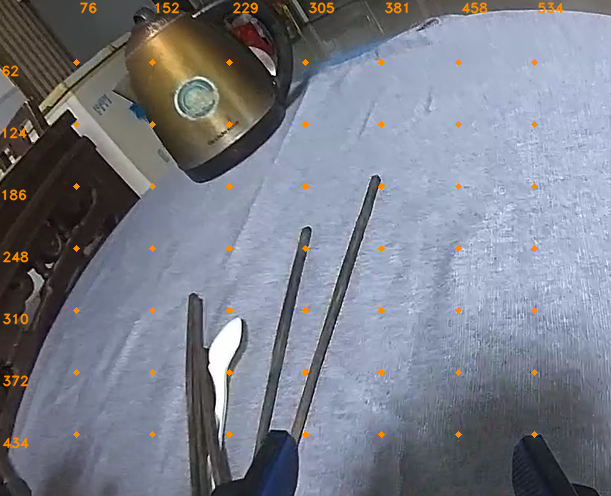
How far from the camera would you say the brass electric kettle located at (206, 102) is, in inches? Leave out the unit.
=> 21.0
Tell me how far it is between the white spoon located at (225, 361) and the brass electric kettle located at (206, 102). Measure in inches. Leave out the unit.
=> 13.4
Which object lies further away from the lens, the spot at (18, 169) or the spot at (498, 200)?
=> spot at (18, 169)
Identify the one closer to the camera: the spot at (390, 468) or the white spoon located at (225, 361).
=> spot at (390, 468)
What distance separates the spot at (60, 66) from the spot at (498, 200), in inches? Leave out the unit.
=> 116.8
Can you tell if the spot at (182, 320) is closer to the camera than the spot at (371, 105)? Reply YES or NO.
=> YES.
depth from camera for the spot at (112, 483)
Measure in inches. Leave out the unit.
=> 12.2
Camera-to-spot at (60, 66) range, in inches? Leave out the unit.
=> 96.8
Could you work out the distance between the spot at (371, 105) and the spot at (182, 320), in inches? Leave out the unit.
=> 11.5
